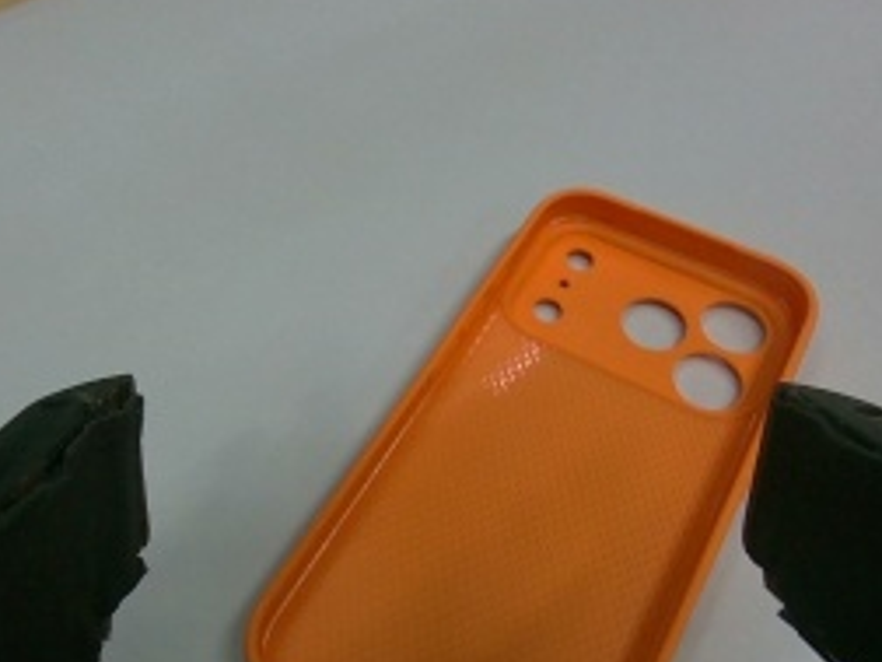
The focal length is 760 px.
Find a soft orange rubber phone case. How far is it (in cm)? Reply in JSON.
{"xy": [474, 611], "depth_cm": 15.9}
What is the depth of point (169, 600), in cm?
16.5
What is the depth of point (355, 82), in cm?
25.9
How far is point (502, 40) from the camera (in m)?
0.27
